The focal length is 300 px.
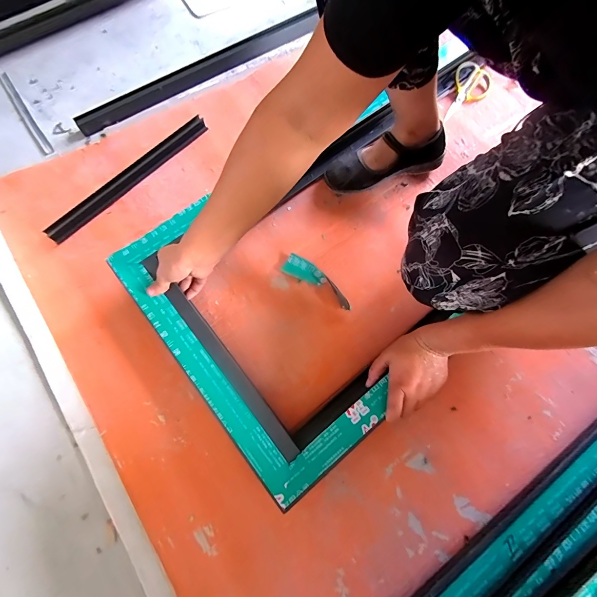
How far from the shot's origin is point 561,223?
282mm

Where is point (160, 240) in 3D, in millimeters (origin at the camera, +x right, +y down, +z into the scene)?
(-239, -100, 528)

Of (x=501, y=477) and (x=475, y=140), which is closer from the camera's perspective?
(x=501, y=477)

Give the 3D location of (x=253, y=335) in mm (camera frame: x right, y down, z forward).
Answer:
(-81, 66, 551)

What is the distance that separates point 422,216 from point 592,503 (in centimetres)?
42.6

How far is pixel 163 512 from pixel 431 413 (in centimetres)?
45.8

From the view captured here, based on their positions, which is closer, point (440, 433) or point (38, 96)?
point (440, 433)

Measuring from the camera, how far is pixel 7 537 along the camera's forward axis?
46.6 cm

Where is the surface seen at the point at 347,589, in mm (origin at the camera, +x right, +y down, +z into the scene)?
(71, 423, 442)

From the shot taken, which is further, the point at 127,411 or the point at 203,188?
the point at 203,188

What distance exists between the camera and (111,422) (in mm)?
505

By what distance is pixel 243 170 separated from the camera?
1.143 ft

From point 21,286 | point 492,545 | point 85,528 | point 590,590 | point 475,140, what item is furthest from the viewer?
point 475,140

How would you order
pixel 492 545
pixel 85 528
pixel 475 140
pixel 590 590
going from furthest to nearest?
pixel 475 140 > pixel 85 528 > pixel 492 545 > pixel 590 590

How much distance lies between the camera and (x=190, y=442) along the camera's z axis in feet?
1.650

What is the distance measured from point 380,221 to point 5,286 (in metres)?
0.736

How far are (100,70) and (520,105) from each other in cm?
102.6

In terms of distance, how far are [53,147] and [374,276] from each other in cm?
76.3

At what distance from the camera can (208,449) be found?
0.504 m

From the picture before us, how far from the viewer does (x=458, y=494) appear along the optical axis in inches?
19.16

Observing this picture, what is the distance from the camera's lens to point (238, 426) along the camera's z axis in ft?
1.473

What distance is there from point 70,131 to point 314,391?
78.9 cm

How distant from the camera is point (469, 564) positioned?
1.332 ft
